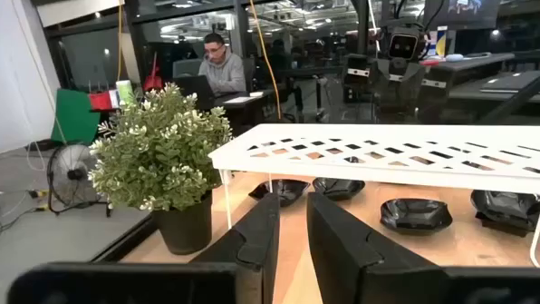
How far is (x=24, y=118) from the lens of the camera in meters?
3.781

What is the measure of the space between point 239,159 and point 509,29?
3647 millimetres

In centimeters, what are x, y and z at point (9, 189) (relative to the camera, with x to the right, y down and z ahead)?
(-280.2, 39.9, 308.6)

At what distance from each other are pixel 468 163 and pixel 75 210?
3022mm

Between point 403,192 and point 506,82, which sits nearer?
point 403,192

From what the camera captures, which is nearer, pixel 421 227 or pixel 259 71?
pixel 421 227

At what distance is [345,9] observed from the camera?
133.33 inches

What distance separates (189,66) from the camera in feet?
9.538

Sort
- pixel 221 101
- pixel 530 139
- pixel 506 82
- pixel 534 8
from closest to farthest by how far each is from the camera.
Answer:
pixel 530 139
pixel 506 82
pixel 221 101
pixel 534 8

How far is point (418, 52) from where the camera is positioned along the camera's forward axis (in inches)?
21.05

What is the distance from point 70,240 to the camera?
2.103 metres

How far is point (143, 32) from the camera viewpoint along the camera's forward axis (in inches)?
153.88

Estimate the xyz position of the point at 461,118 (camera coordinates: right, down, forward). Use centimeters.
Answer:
(73.5, -12.9, 112.6)

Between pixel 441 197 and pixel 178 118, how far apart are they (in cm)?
42.4

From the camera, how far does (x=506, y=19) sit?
2.822 m

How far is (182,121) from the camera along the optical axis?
320mm

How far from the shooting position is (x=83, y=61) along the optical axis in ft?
13.738

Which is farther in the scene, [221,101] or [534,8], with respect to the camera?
[534,8]

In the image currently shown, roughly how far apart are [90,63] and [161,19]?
50.90 inches

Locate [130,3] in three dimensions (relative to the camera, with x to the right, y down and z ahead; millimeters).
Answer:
(-1848, -1960, 3837)

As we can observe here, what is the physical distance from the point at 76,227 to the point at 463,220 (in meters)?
2.653

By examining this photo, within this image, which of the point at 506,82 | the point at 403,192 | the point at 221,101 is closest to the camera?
the point at 403,192
